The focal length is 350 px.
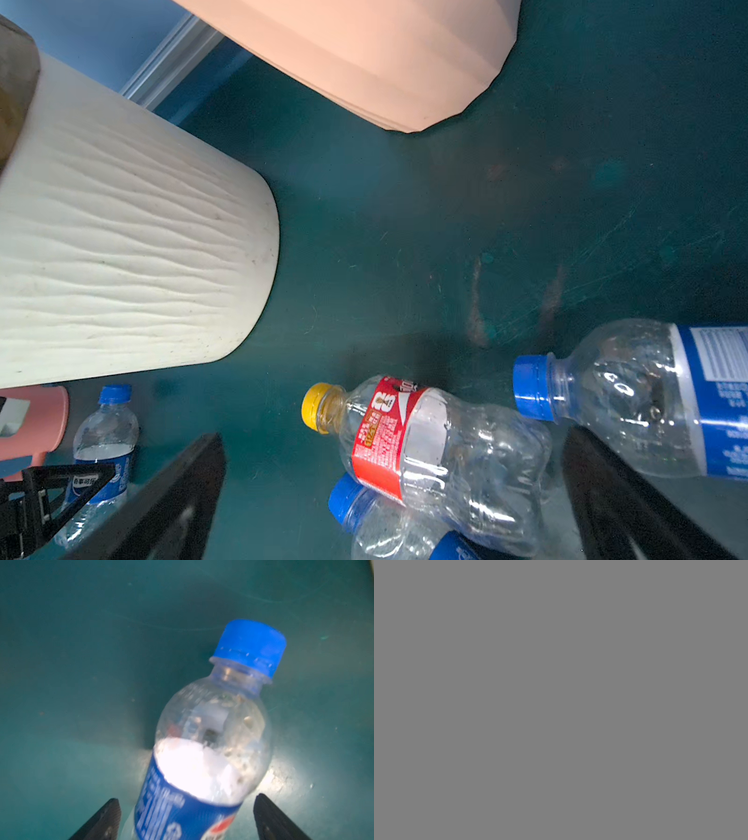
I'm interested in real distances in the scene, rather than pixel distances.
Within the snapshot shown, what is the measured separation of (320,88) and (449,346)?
18.3cm

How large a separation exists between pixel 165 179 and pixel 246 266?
3.73 inches

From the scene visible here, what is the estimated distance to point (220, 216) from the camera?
30.2 centimetres

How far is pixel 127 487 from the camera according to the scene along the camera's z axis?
1.468 feet

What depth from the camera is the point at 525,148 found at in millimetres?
231

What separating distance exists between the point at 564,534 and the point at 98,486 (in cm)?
44.7

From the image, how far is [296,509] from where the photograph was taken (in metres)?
0.306

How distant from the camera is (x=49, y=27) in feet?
1.247

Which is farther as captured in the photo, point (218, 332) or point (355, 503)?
point (218, 332)

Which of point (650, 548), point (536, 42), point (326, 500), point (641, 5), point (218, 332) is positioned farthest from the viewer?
point (218, 332)

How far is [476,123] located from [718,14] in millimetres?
140

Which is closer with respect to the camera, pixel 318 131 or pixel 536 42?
pixel 536 42

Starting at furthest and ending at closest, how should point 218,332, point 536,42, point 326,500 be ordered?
point 218,332 > point 326,500 > point 536,42

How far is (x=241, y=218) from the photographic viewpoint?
1.056 feet

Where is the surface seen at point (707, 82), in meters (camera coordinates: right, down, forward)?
(0.184, -0.102, 0.179)

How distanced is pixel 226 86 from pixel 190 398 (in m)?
0.386

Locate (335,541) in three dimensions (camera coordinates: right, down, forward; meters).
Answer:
(-0.029, 0.184, 0.281)

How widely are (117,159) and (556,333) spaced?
306 millimetres

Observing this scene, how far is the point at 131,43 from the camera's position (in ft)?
1.326

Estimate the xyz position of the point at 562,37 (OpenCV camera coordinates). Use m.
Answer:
(0.131, -0.158, 0.225)

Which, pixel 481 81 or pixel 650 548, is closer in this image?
pixel 650 548

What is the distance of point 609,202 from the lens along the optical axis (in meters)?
0.201

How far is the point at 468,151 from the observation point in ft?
0.837
